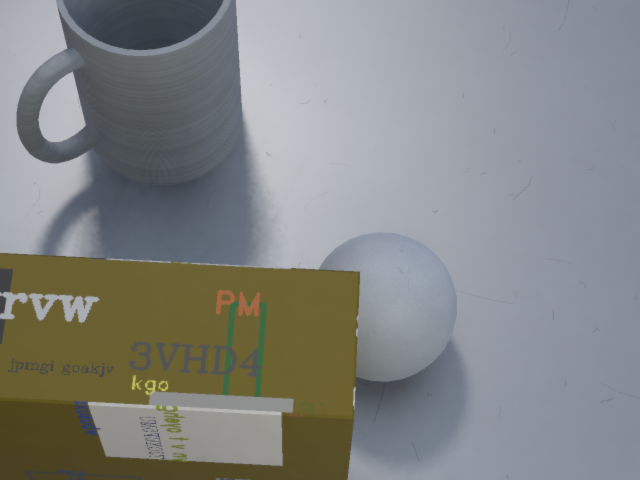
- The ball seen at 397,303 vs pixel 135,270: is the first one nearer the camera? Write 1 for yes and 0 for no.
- 0
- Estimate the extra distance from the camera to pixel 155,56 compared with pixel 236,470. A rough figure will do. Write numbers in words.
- eleven centimetres
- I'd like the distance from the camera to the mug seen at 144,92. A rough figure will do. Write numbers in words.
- sixty-six centimetres
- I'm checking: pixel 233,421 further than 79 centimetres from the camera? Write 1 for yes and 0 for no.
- 0
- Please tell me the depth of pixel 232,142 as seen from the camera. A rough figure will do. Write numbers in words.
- seventy-four centimetres
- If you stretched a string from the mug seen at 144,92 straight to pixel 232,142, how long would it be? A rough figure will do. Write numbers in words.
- nine centimetres
